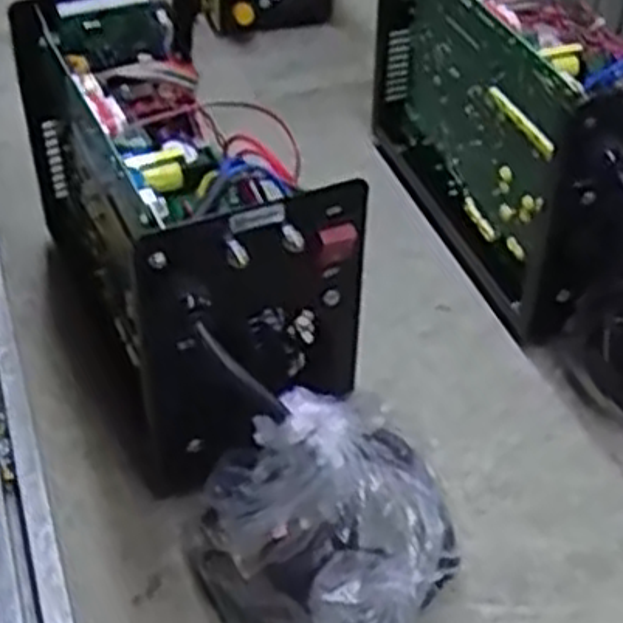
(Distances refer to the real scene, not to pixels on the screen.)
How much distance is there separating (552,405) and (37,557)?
0.34 meters

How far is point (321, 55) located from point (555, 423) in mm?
531

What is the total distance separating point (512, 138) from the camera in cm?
68.2

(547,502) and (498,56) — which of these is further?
(498,56)

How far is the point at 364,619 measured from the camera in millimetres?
505

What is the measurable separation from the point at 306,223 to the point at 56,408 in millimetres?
263

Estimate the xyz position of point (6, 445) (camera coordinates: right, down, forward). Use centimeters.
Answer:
(-19.8, 8.7, 64.9)

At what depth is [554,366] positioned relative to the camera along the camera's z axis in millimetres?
683

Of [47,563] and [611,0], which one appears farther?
[611,0]

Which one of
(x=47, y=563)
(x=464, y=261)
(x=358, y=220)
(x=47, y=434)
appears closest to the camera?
(x=358, y=220)

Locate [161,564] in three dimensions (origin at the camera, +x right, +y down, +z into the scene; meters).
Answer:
(-0.086, 0.146, 0.579)

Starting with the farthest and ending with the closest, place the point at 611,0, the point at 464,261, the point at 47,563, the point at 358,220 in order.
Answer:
the point at 611,0
the point at 464,261
the point at 47,563
the point at 358,220

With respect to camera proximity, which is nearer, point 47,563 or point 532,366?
point 47,563

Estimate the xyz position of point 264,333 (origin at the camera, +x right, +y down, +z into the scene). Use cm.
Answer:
(-2.6, 1.2, 54.5)

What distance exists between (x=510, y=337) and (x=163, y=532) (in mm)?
284

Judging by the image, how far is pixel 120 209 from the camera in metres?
0.58

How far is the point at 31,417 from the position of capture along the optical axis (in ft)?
2.15

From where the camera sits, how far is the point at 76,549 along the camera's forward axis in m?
0.59

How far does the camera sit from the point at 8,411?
0.66 metres

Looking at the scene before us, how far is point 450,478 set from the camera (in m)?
0.62

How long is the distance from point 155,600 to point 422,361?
24.8cm

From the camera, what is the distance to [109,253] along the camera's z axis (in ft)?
2.15

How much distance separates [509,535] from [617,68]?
30.8 centimetres
